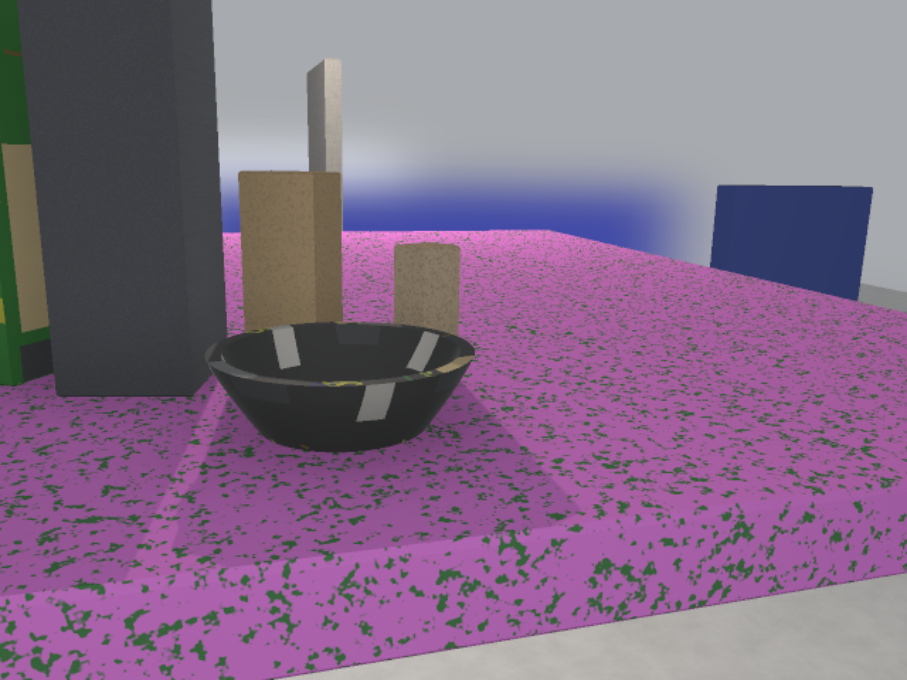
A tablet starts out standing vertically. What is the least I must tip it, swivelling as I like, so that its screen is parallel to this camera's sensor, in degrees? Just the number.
13
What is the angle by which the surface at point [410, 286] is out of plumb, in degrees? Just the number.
0
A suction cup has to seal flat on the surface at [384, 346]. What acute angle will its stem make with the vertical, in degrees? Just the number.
60
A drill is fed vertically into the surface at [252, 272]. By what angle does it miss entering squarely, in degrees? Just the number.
90
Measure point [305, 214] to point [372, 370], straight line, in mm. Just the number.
87
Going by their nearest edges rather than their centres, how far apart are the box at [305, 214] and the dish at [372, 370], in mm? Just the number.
47
